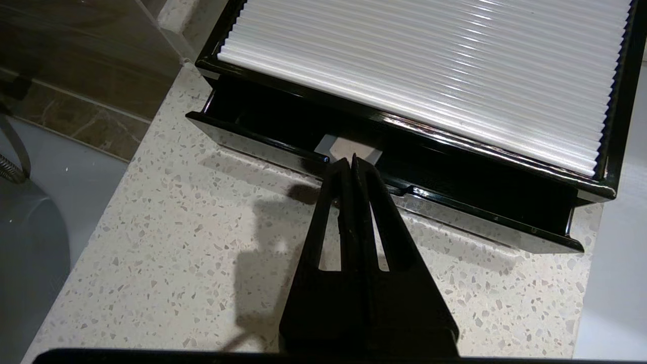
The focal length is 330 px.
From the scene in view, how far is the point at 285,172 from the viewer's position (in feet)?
0.754

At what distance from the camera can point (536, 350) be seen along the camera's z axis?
0.641 feet

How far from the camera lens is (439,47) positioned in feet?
0.561

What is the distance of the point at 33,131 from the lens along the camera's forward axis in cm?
52.6

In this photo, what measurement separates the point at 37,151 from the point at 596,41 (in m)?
0.691

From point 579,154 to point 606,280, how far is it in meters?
0.273

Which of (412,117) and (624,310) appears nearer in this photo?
(412,117)

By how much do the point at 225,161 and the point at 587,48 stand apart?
22.3 centimetres

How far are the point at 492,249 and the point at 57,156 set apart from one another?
2.013ft

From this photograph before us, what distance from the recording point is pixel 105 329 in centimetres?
21.3

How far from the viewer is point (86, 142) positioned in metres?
0.548

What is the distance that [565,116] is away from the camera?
0.158 m

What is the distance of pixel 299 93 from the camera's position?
0.551 ft

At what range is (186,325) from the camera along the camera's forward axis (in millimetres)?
210

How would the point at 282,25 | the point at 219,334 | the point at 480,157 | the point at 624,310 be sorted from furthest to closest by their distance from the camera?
the point at 624,310, the point at 219,334, the point at 282,25, the point at 480,157

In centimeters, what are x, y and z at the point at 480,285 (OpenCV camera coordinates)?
(9.9, 6.3, 20.6)

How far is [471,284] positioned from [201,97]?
0.756 ft

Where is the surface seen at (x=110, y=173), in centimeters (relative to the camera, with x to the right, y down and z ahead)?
(-32.3, -2.0, 49.5)

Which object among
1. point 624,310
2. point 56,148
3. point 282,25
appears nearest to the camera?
point 282,25

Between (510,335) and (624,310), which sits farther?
(624,310)

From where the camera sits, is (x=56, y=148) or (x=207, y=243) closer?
(x=207, y=243)

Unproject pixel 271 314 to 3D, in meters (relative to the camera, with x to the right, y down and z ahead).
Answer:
(-0.033, 0.082, 0.208)

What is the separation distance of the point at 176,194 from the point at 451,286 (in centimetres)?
19.6
